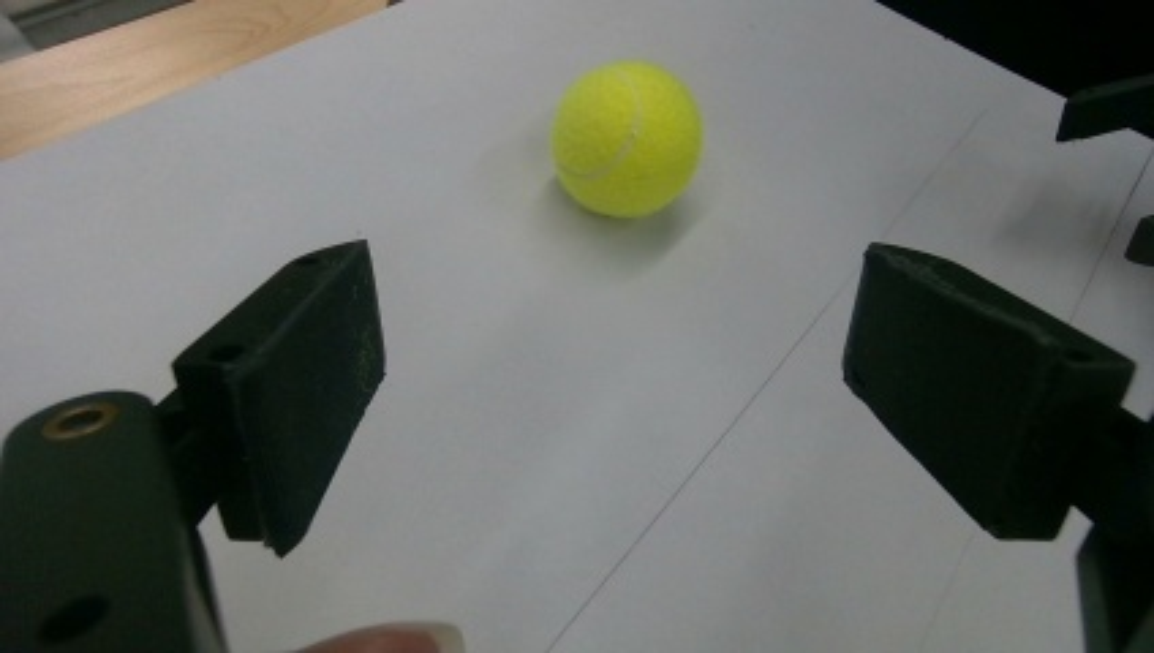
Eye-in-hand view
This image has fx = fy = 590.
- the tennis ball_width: 0.061 m
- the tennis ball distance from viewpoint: 0.231 m
